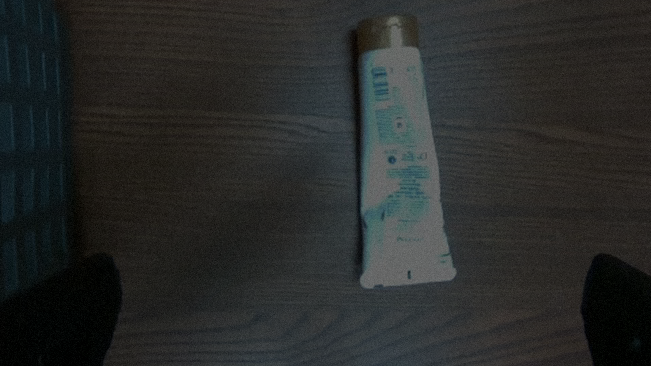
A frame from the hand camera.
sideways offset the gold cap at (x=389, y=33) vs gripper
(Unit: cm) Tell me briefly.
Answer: 3.4 cm to the right to line up with the gold cap at (x=389, y=33).
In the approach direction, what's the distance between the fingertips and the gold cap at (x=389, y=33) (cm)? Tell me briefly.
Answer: It's 25.6 cm.
